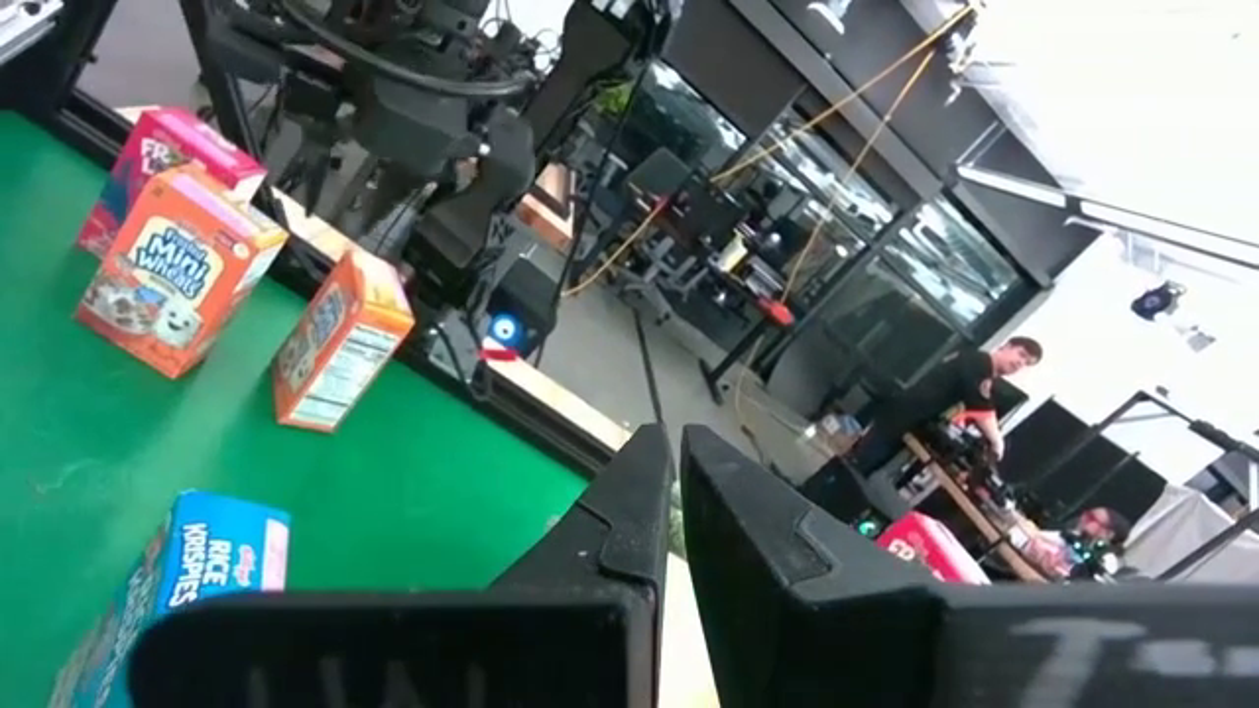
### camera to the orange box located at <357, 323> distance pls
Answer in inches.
Measured from the camera, the orange box located at <357, 323> is 17.7 in away.

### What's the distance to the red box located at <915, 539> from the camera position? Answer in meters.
The depth of the red box located at <915, 539> is 0.366 m.

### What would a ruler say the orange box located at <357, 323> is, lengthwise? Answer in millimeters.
The physical length of the orange box located at <357, 323> comes to roughly 140 mm.

